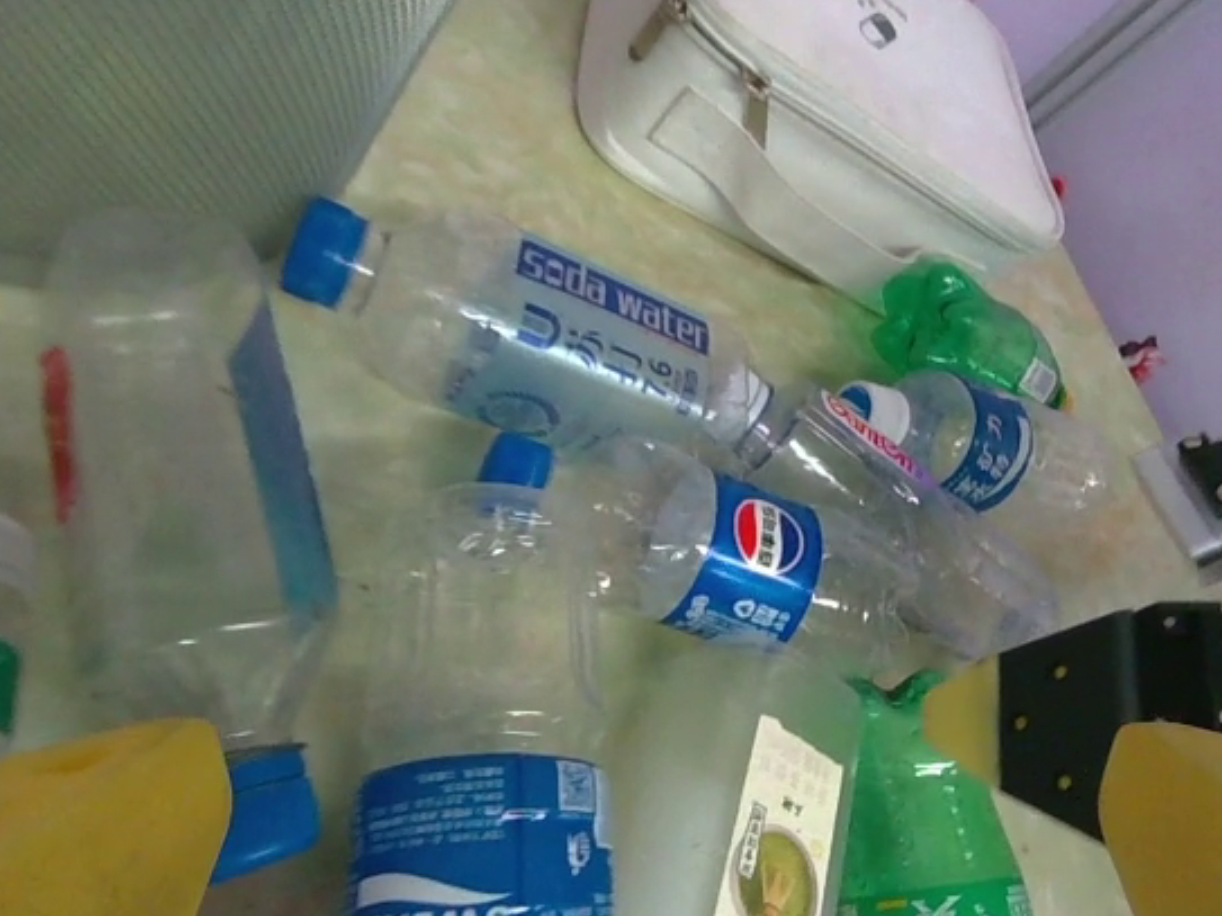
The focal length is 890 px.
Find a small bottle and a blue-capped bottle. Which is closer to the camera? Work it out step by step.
Small bottle: pixel (480, 318), depth: about 27.6 cm
Blue-capped bottle: pixel (480, 818), depth: about 19.5 cm
Comparison: 19.5 < 27.6
Answer: blue-capped bottle
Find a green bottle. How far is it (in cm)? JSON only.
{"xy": [946, 322], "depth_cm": 42.8}
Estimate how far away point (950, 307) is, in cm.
42.9
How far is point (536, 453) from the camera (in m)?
0.282
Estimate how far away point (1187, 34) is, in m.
0.708
